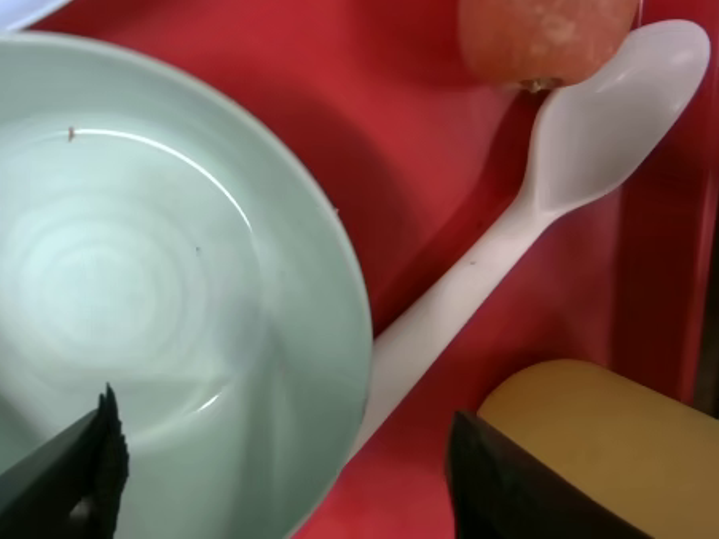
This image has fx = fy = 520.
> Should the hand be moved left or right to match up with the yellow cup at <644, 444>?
Hmm, right.
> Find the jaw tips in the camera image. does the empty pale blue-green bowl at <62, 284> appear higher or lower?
In the camera image, the empty pale blue-green bowl at <62, 284> appears higher than the jaw tips.
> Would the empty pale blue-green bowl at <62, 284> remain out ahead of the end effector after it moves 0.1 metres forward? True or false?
False
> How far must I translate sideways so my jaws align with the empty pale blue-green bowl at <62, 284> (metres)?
About 0.06 metres left, I think.
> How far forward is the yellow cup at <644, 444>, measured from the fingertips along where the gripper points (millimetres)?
Roughly 13 millimetres ahead of the tips.
